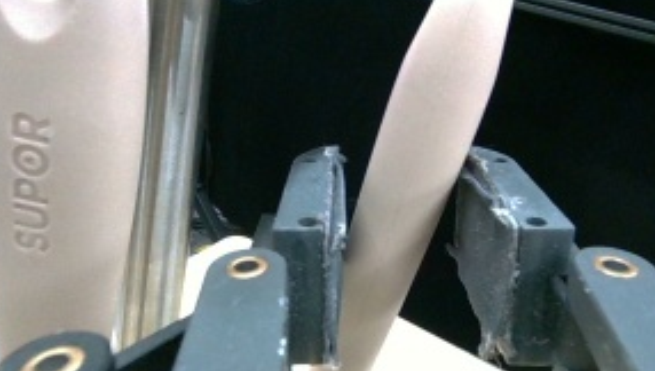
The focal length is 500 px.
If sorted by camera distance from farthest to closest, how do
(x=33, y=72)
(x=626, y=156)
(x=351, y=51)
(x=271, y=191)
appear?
(x=271, y=191) → (x=351, y=51) → (x=626, y=156) → (x=33, y=72)

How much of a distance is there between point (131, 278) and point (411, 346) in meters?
0.495

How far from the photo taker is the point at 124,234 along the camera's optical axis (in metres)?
0.085

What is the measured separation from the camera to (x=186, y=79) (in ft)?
0.398

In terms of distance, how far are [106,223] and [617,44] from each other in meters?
1.173

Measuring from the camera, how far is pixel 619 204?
42.99 inches

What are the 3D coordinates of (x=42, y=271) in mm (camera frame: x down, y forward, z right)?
(13, 82, -45)

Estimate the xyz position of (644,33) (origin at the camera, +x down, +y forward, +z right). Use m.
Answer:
(-0.316, 0.969, 0.660)

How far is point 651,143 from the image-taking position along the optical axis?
102.7 cm

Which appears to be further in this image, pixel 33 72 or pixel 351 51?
pixel 351 51

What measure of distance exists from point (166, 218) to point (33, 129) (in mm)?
68

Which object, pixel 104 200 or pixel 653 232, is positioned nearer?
pixel 104 200

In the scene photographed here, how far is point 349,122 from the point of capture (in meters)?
1.336

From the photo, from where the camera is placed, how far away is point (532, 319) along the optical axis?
8.3 centimetres

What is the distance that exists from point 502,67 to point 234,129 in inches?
31.40

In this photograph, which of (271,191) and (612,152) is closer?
(612,152)

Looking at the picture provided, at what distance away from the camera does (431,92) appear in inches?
3.44

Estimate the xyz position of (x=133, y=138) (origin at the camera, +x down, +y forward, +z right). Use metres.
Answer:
(-0.007, 0.077, -0.029)

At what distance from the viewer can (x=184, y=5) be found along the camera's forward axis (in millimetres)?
113

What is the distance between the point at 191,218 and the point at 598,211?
118.1 centimetres

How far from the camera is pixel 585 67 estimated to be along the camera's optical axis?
3.430 feet

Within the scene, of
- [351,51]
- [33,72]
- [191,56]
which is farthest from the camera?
[351,51]
